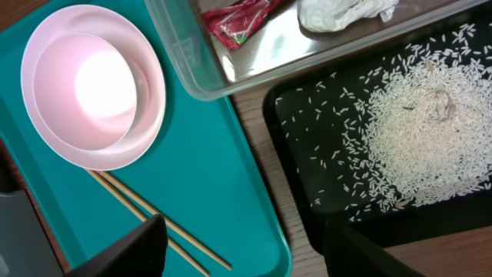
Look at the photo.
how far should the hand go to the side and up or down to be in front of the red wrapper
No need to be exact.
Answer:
0.01 metres to the left, 0.07 metres up
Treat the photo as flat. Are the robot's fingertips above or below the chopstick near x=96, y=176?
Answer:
below
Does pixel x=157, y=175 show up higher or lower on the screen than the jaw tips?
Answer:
higher
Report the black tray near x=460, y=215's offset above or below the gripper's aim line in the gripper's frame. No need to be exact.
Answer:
0.10 metres down
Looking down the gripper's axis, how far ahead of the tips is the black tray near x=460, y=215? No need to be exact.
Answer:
0.12 metres
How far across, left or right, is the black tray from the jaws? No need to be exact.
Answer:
0.22 metres to the right
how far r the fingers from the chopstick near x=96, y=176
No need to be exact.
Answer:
0.30 metres
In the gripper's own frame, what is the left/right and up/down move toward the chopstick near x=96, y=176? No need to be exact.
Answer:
0.19 metres to the left, 0.11 metres down
